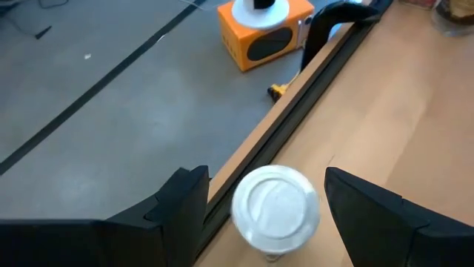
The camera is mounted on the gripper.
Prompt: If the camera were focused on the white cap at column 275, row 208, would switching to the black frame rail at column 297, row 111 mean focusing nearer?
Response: no

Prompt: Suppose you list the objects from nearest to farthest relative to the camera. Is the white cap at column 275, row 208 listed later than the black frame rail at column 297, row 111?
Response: no

